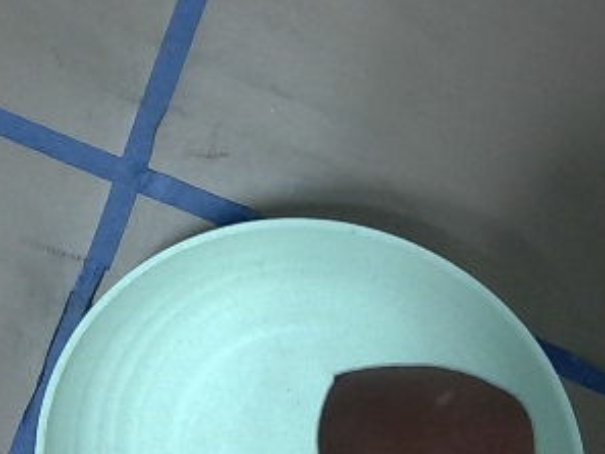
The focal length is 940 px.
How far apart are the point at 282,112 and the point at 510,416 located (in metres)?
0.223

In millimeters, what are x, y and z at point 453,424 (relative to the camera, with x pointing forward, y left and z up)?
(126, -20, -27)

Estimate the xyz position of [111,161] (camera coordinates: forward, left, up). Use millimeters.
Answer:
(352, 71, 24)

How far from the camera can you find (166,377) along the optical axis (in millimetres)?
362

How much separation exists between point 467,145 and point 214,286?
0.105 metres

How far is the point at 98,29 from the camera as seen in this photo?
1.125ft

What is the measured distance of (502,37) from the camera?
12.68 inches

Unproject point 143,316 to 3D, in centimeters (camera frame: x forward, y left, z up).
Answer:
(35.1, 5.8, -3.3)

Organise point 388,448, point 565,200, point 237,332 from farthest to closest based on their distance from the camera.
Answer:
point 237,332, point 565,200, point 388,448

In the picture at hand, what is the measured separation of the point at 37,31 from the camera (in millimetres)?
346

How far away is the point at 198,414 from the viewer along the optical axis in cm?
36.4

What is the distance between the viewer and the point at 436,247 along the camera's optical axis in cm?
34.0

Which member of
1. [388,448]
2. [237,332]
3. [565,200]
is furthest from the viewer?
[237,332]

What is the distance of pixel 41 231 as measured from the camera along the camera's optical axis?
1.187 ft

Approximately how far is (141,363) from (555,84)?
183mm

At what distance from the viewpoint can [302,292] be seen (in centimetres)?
34.6

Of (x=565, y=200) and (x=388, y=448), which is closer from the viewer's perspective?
(x=388, y=448)

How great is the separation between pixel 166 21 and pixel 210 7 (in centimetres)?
1.7

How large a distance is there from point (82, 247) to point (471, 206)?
147 mm

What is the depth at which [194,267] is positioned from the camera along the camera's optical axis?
0.339 meters

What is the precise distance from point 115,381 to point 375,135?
13.6 centimetres

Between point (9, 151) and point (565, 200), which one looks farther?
point (9, 151)
